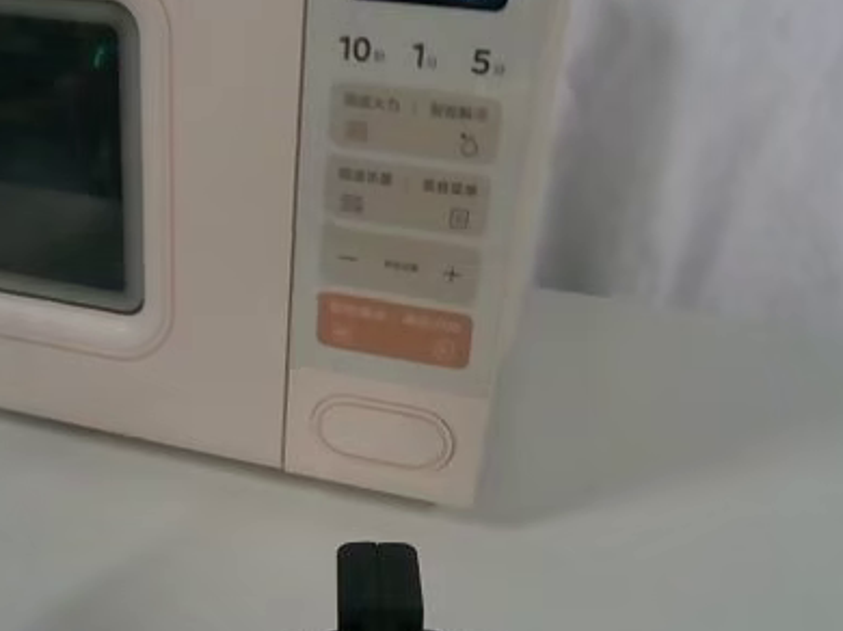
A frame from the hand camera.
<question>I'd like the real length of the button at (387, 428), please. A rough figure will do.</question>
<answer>6 centimetres</answer>
